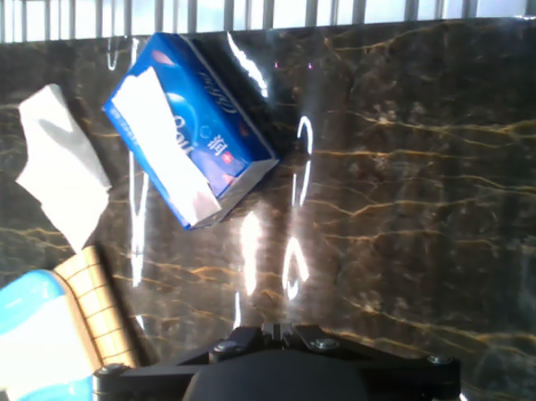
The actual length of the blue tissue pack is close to 14 cm.
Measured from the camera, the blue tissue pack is 40 cm away.
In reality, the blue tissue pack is 10 cm wide.
